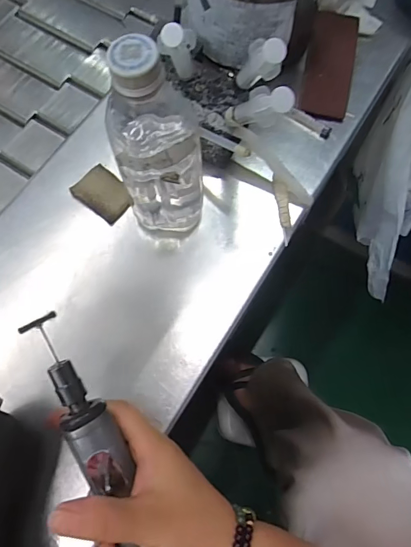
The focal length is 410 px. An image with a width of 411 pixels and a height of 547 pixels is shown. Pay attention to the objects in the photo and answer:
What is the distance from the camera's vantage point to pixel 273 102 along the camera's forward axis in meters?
0.269

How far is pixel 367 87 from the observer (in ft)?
1.480

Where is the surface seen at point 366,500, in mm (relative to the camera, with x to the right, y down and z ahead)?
(129, 181, 329)

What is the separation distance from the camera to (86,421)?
0.886ft

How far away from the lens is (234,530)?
0.869ft

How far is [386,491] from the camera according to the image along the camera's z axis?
0.338 m

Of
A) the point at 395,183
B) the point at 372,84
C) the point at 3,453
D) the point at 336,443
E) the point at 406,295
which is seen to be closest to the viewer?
the point at 3,453

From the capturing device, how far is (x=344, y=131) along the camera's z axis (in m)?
0.431

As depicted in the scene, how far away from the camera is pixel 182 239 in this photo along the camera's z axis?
393 millimetres

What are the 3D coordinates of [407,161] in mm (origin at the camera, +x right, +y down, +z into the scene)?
(264, -146, 537)

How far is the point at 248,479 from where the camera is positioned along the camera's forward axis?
3.041ft

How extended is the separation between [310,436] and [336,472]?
2.23 inches

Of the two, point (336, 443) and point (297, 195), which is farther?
point (297, 195)

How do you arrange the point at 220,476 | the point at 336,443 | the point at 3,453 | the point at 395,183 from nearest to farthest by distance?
the point at 3,453 → the point at 336,443 → the point at 395,183 → the point at 220,476

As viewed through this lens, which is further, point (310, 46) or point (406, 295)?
point (406, 295)

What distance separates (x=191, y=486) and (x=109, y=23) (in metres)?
0.545

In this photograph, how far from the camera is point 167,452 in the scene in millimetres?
279

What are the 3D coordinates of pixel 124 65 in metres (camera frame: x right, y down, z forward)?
(-0.044, -0.114, 0.225)

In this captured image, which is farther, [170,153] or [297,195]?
[297,195]

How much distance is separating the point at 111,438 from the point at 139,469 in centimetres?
2.8

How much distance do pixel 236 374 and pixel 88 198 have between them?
19.99 inches

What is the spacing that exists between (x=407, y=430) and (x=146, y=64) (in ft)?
5.025

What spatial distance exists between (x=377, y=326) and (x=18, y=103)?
125.6cm
